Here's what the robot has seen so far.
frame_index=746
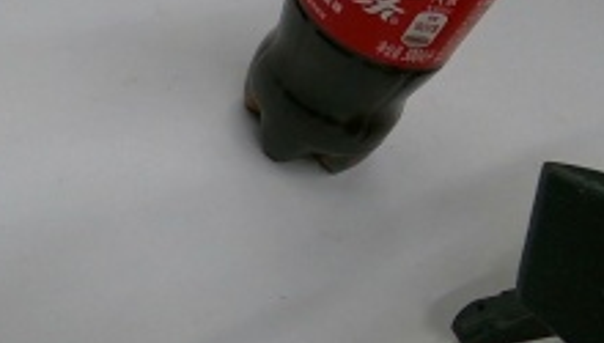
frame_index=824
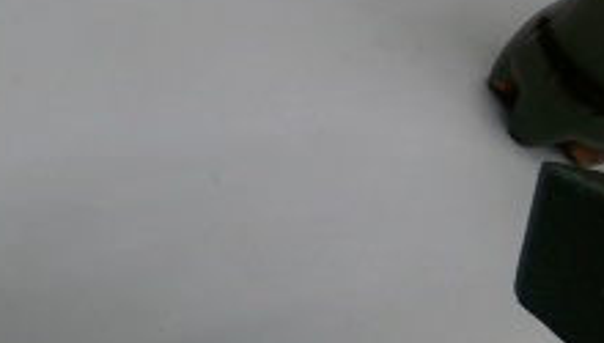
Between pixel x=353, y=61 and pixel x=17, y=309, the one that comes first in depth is pixel x=17, y=309.
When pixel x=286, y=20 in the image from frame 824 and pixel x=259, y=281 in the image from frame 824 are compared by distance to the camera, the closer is pixel x=259, y=281 in the image from frame 824.
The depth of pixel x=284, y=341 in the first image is 7.9 inches.
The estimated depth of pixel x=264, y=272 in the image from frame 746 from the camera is 8.4 inches.
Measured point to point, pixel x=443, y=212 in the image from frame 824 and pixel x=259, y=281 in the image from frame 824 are 3.0 inches apart.
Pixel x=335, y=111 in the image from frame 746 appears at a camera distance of 8.7 inches.
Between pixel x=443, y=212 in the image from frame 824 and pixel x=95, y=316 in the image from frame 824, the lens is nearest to pixel x=95, y=316 in the image from frame 824.
